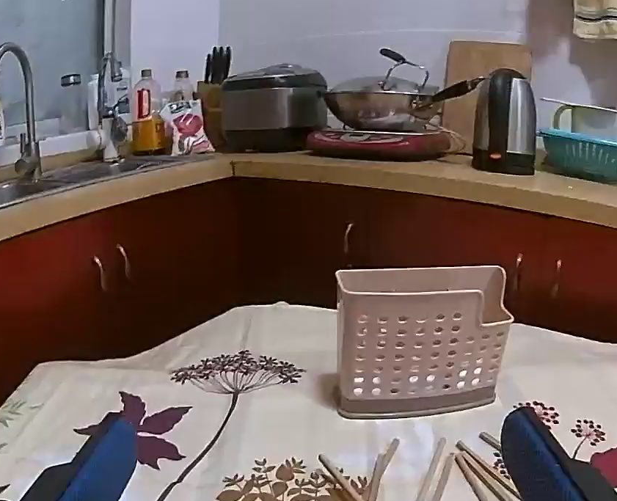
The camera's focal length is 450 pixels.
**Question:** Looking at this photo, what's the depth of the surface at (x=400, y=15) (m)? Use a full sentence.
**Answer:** The depth of the surface at (x=400, y=15) is 1.305 m.

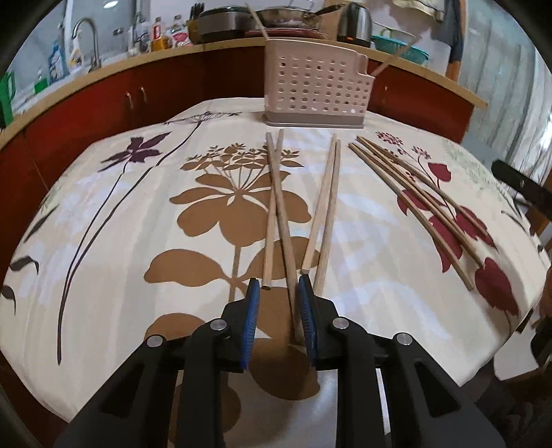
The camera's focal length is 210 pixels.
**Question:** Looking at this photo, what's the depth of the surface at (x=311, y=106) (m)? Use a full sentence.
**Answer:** The depth of the surface at (x=311, y=106) is 0.293 m.

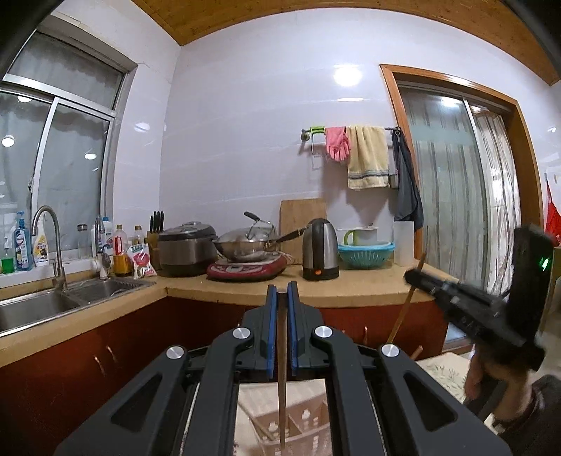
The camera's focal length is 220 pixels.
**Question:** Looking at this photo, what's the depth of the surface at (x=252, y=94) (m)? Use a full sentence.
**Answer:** The depth of the surface at (x=252, y=94) is 1.239 m.

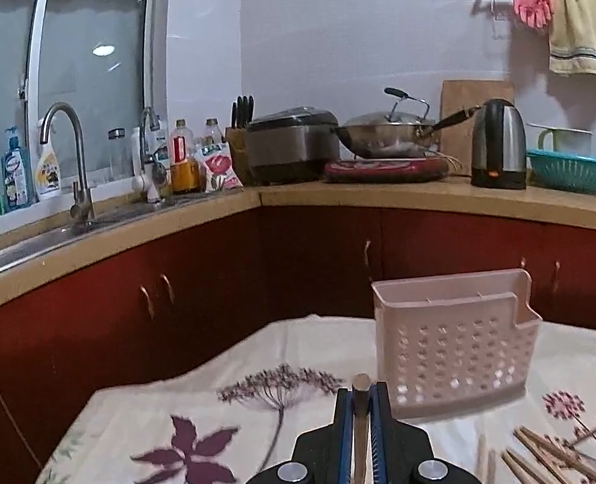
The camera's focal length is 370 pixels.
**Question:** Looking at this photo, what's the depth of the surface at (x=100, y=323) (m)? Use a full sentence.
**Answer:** The depth of the surface at (x=100, y=323) is 0.640 m.

